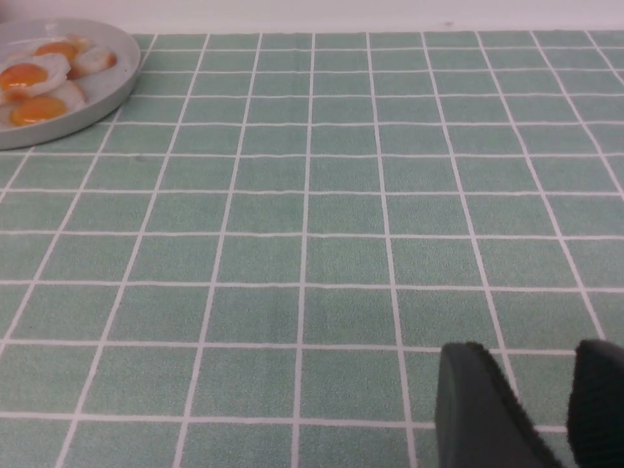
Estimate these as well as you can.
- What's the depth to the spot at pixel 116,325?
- 29.2 centimeters
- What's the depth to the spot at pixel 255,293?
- 30.7 centimeters
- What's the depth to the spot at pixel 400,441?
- 24.6 centimeters
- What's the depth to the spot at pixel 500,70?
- 48.3 centimeters
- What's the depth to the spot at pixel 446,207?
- 35.8 centimeters
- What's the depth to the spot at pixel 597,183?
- 37.3 centimeters
